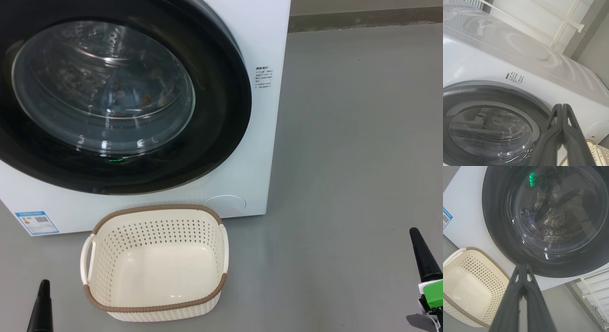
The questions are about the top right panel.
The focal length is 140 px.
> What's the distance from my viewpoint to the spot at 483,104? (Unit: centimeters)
Approximately 45.6 cm.
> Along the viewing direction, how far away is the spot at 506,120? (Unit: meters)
Approximately 0.527 m.
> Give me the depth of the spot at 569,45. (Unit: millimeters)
Approximately 1289 mm.
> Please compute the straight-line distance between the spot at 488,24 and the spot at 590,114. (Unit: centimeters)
Approximately 54.1 cm.
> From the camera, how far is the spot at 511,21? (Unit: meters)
Approximately 1.236 m.
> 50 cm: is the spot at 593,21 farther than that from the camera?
Yes.
